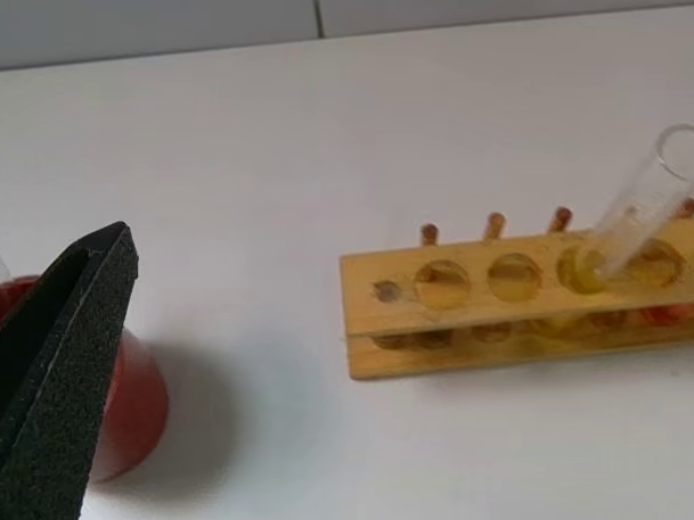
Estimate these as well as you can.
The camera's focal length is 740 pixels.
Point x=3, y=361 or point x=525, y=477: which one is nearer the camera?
Looks like point x=3, y=361.
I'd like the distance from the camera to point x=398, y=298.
Estimated at 30.9 centimetres.
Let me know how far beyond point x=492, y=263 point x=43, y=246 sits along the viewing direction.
About 11.4 centimetres further away.
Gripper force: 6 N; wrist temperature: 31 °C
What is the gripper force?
6 N
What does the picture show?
A wooden rack holding a tilted clear glass tube sits on a white surface, with a red rounded object and a black gripper finger on the left.
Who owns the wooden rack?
I can't tell from the photo who owns the rack.
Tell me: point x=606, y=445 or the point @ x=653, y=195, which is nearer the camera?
Should be the point @ x=653, y=195.
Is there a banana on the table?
No, there is no banana in view.
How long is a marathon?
About 42.2 km
